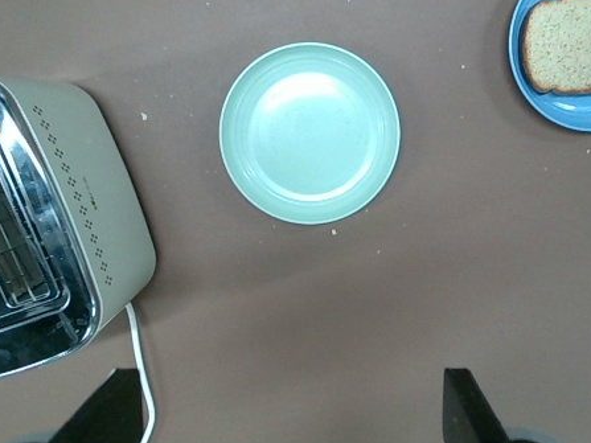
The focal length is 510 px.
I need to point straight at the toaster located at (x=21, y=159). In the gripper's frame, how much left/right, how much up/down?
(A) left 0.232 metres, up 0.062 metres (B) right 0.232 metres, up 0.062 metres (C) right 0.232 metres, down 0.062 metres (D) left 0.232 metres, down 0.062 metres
A

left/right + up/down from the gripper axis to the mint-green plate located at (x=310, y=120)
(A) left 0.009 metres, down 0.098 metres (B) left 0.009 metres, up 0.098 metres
B

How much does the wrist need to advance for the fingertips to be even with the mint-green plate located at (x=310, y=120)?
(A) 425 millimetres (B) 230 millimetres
A

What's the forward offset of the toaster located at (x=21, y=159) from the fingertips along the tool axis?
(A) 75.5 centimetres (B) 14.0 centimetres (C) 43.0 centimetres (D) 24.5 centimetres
D

